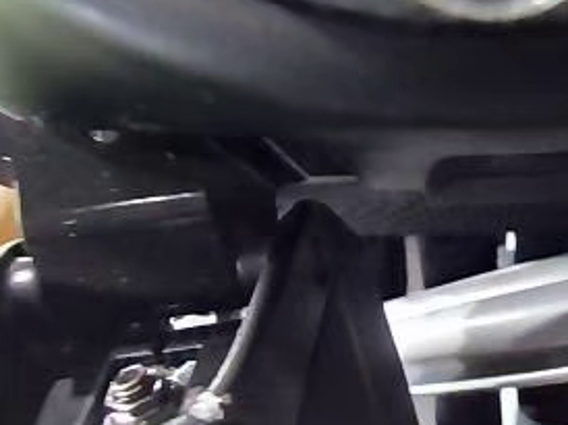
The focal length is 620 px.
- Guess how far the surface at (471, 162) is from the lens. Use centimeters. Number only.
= 6.3
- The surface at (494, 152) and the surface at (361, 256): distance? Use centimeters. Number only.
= 2.1
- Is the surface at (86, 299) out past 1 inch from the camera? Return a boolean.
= True
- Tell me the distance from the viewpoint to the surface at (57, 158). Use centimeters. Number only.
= 6.5
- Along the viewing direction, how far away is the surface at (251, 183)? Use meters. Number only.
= 0.064
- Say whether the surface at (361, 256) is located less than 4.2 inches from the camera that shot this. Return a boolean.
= True
